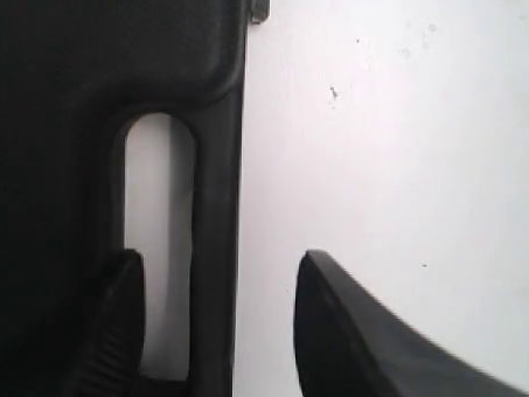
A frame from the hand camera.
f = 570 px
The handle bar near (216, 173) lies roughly 6.1 cm from the fingertips.
